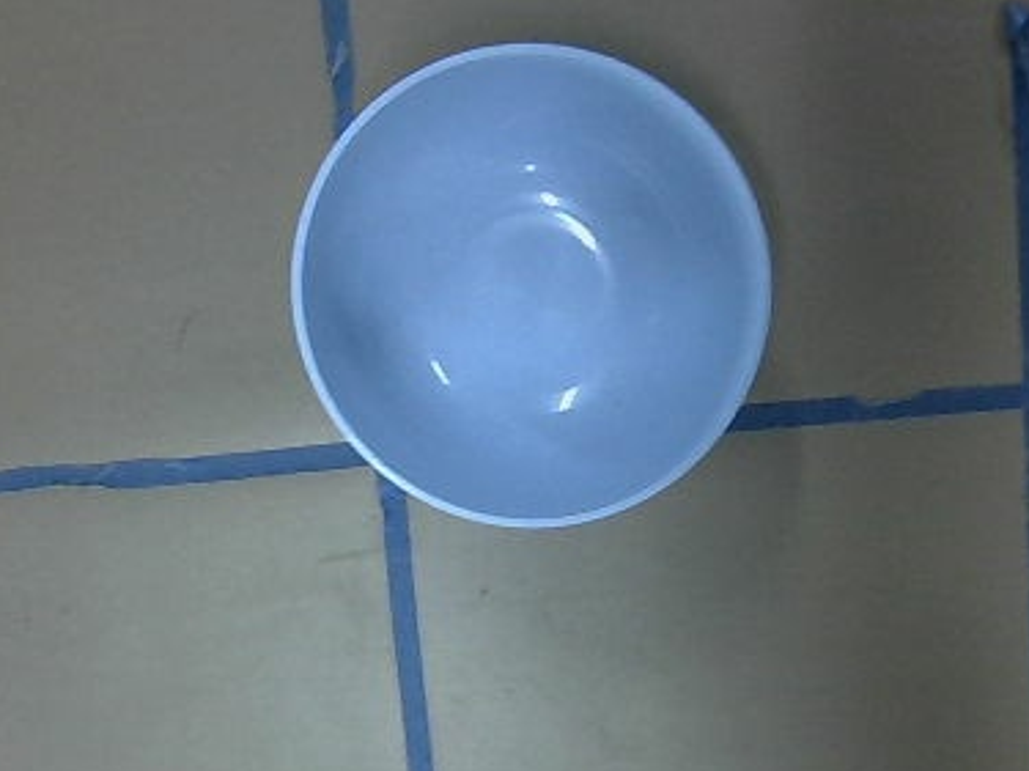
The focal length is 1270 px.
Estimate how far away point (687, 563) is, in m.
0.477
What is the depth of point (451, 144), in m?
0.420
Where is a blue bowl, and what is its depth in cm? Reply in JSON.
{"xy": [533, 242], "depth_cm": 45.2}
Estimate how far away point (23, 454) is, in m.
0.479
